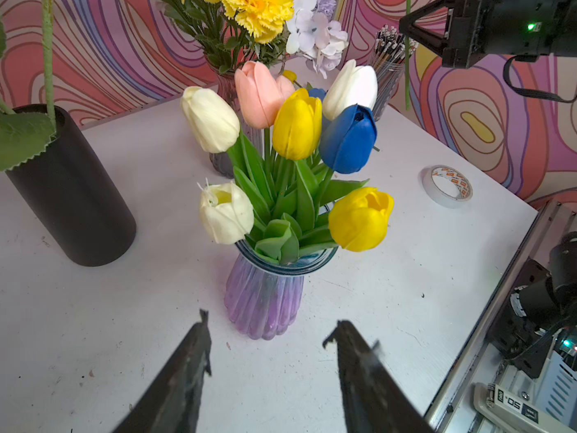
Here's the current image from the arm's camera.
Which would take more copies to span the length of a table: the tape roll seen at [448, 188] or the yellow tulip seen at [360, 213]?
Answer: The yellow tulip.
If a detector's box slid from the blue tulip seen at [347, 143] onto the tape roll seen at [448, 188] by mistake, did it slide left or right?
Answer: Right.
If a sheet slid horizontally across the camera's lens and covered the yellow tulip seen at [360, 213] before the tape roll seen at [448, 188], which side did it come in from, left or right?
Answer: Left.
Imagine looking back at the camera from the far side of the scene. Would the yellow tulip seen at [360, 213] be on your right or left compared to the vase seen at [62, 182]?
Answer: Left.
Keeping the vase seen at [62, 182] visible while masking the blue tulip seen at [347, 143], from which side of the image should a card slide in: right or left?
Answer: Right.
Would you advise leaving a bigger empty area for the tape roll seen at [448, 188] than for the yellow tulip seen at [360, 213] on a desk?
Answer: Yes.
